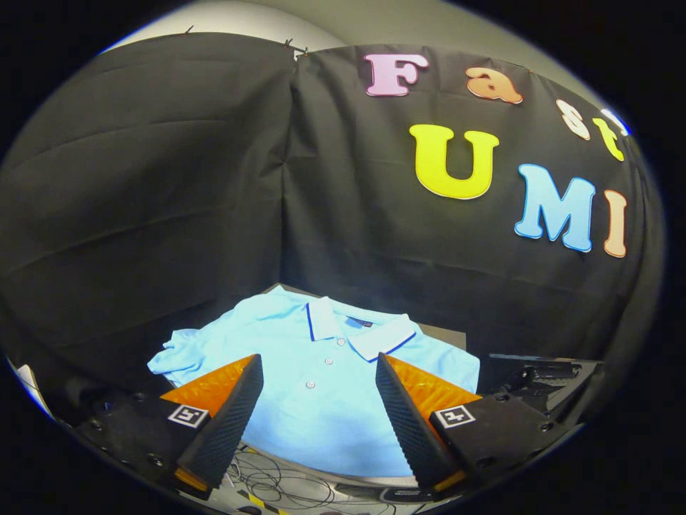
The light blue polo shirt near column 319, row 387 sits 0.225 m from the camera.
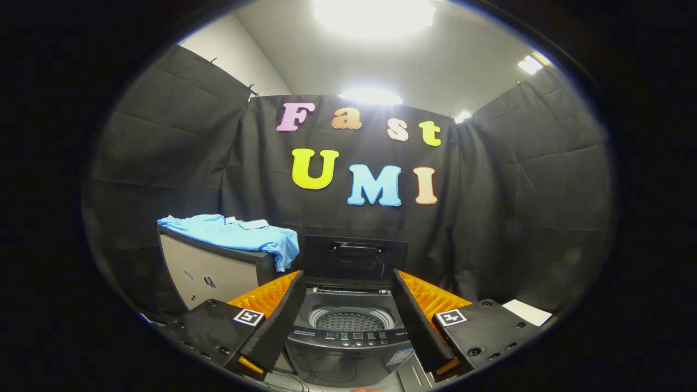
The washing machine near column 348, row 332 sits 0.343 m from the camera.
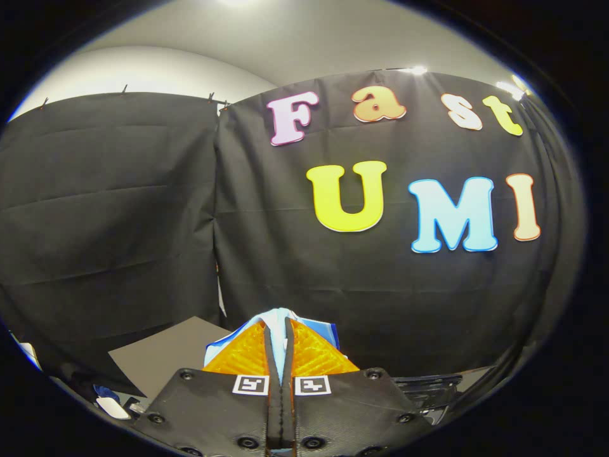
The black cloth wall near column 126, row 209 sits 0.608 m from the camera.
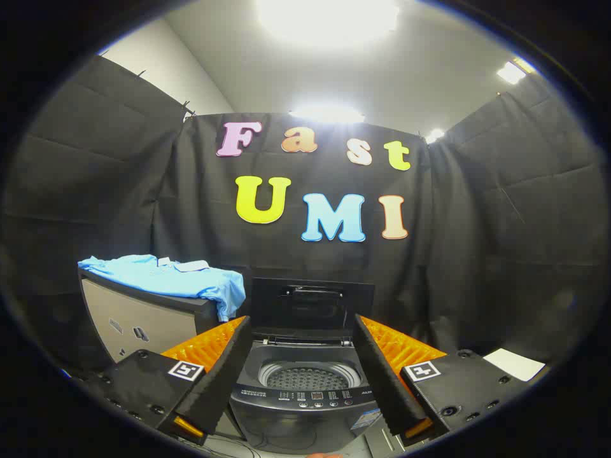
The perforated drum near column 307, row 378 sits 0.432 m from the camera.
